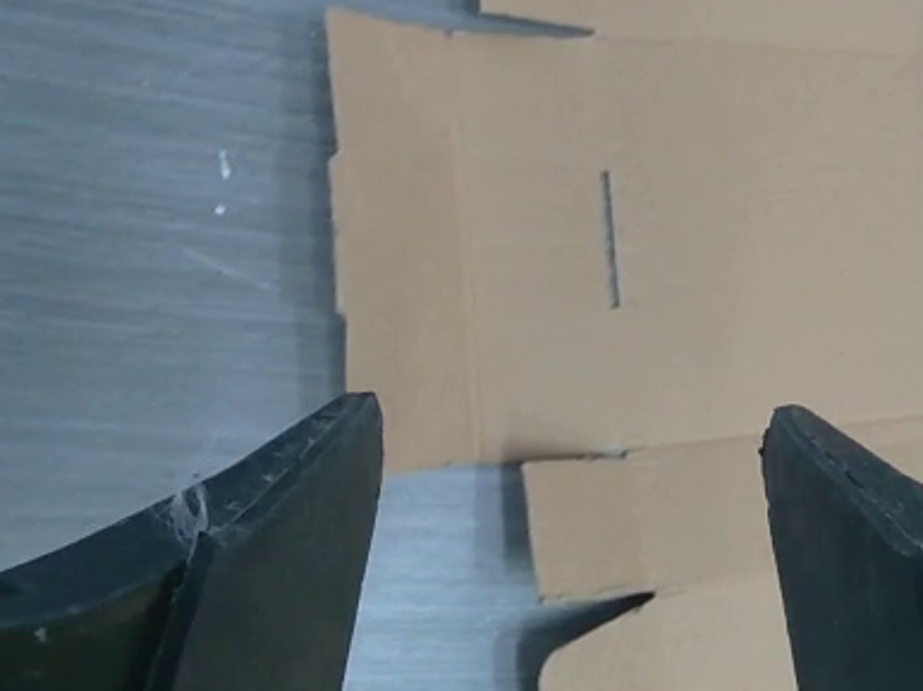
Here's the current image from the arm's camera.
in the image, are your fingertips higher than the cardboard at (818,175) no
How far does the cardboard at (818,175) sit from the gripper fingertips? 32.6 cm
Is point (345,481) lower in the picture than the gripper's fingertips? yes
